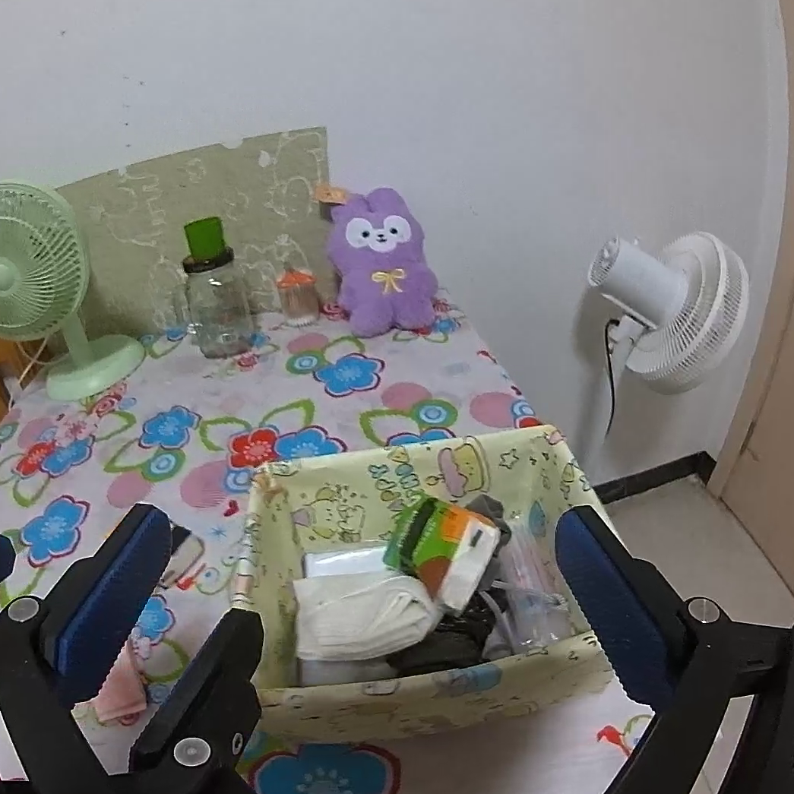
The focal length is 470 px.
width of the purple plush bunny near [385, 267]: 13 centimeters
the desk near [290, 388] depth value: 55 centimeters
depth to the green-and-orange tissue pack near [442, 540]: 24 centimeters
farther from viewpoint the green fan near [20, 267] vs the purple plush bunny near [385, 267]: The purple plush bunny
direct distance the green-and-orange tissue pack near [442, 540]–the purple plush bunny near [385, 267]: 45 centimeters
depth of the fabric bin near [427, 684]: 16 centimeters
